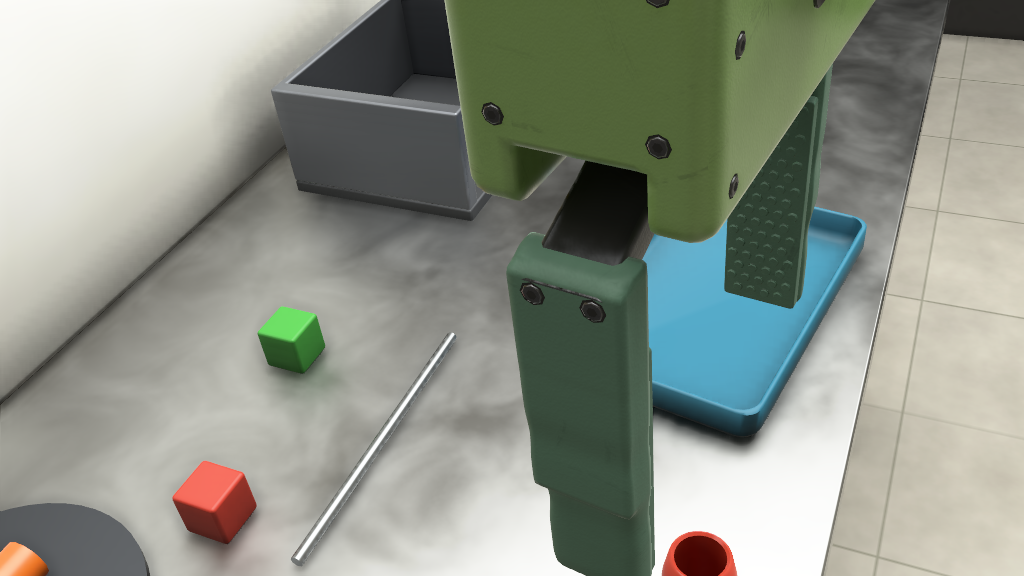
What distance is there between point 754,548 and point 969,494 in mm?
1197

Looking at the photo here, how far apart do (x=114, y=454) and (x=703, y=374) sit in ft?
1.022

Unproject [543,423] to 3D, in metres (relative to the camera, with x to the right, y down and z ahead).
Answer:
(0.006, 0.027, 0.194)

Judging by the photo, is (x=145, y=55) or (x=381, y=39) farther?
(x=381, y=39)

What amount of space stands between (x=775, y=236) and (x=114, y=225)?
1.476 feet

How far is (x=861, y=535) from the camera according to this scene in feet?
4.642

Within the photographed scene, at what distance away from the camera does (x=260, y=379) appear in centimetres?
54.1

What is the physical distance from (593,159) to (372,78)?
61.5cm

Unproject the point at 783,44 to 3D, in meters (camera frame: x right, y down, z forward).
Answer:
(0.045, -0.041, 0.161)

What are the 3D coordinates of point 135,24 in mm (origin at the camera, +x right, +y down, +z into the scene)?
(-226, -158, 579)

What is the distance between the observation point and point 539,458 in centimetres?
20.1

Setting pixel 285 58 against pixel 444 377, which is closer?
pixel 444 377

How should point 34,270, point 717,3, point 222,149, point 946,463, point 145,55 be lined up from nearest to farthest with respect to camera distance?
point 717,3 → point 34,270 → point 145,55 → point 222,149 → point 946,463

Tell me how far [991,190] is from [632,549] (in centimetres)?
209.7

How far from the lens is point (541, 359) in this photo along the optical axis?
0.595 ft

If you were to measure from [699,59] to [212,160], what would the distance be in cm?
57.9

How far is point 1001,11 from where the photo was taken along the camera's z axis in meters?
2.517

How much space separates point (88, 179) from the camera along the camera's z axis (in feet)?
1.865

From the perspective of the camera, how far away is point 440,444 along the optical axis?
0.490 meters

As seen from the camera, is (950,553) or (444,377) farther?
(950,553)

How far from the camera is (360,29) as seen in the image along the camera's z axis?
71.6cm

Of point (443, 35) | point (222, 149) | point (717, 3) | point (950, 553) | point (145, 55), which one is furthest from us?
point (950, 553)

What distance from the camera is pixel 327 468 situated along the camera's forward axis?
0.485 metres
